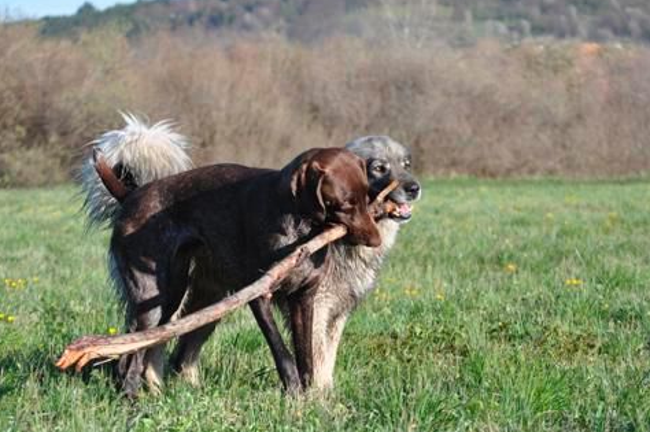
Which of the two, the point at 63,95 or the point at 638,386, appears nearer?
the point at 638,386

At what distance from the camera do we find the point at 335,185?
5.36 meters

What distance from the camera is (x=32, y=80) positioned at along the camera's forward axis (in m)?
33.6

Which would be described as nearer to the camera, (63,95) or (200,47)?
(63,95)

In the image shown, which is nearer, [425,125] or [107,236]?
[107,236]

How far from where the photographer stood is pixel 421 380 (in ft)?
17.4

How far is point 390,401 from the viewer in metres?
4.82

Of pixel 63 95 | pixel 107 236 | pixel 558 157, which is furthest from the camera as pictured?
pixel 558 157

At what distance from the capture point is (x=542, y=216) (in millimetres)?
17383

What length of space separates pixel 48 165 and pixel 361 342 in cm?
2691

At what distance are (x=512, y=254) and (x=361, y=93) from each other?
98.5 ft

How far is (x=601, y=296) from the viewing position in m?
8.54

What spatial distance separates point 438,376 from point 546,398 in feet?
2.57

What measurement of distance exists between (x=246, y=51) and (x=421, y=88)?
284 inches

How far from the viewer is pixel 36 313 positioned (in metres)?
8.16

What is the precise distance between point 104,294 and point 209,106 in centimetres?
2844

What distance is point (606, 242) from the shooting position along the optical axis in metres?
12.7

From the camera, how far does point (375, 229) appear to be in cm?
545

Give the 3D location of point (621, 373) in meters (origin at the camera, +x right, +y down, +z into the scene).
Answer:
(1.65, 0.87, 5.72)

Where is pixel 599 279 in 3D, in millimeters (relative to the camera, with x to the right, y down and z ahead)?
(2566, 588, 9618)

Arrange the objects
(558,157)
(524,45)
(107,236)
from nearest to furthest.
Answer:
1. (107,236)
2. (558,157)
3. (524,45)

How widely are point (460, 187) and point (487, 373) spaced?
25451 mm

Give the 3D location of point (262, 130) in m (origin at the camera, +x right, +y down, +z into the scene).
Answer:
(-2.26, -3.08, 37.26)
